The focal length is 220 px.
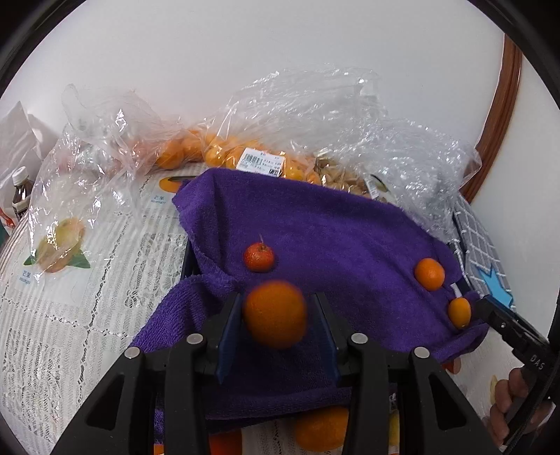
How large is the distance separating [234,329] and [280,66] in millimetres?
377

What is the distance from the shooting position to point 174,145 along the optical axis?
24.0 centimetres

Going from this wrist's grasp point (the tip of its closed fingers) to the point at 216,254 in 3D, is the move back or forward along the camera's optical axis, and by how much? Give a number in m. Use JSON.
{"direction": "forward", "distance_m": 0.023}

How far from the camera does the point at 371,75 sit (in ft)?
0.67

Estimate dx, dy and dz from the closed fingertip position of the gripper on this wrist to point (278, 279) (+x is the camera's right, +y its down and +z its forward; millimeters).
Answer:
(1, -5, 41)

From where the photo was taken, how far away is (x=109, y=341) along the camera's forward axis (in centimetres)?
9.7

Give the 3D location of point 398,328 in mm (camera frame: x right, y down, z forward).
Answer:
(113, 80, 165)

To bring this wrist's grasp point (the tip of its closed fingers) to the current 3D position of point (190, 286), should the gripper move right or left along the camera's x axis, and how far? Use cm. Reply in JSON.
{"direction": "left", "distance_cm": 4.8}

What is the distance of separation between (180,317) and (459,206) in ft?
1.69

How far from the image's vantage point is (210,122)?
0.27 metres

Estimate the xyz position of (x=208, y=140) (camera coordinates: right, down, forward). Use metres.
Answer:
(-0.098, -0.145, 0.271)

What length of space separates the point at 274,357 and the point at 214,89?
1.231 ft

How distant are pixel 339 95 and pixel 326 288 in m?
0.31

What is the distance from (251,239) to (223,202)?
0.05m

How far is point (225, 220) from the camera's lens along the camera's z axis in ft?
0.64

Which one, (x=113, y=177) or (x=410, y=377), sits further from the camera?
(x=113, y=177)

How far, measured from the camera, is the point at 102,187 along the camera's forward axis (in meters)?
0.15

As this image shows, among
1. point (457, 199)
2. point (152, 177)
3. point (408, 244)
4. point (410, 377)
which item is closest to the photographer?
point (410, 377)

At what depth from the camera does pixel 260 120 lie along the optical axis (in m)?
0.28

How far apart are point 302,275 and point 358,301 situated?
0.06 meters

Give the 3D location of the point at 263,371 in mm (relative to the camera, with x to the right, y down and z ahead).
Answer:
(-8, 79, 116)

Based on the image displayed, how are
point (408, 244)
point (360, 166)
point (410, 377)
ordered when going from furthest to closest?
point (360, 166) > point (408, 244) > point (410, 377)

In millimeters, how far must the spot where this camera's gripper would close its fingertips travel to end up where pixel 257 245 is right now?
50

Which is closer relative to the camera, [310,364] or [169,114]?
[310,364]

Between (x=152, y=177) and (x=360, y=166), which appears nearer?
(x=152, y=177)

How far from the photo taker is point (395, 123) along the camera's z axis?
0.27 meters

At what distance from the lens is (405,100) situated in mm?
323
